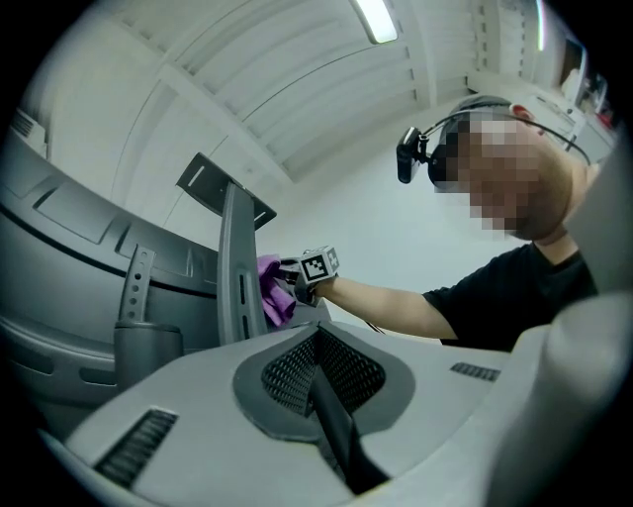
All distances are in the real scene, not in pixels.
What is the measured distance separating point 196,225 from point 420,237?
6.900 ft

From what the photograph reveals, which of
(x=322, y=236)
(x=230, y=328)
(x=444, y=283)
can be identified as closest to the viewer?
(x=230, y=328)

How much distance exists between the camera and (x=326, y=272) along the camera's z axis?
33.4 centimetres

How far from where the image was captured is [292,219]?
119.7 cm

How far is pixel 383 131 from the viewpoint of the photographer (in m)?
1.01

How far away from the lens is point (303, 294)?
14.22 inches

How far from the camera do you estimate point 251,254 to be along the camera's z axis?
237mm

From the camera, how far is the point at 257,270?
0.23 meters

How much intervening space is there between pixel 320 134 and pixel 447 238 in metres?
1.26

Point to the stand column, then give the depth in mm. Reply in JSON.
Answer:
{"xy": [234, 266], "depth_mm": 194}

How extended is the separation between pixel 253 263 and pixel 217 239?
1.93 metres

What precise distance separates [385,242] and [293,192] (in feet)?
2.96

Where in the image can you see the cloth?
(273,303)

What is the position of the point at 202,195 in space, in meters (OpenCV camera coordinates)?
(-0.265, -0.131, 0.286)

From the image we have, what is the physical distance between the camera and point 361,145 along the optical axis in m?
1.08

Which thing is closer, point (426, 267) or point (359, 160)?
point (426, 267)

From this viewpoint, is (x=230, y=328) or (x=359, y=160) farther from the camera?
(x=359, y=160)

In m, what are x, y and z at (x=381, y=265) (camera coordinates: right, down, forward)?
(0.362, 0.079, 0.795)

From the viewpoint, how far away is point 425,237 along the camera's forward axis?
71.9cm
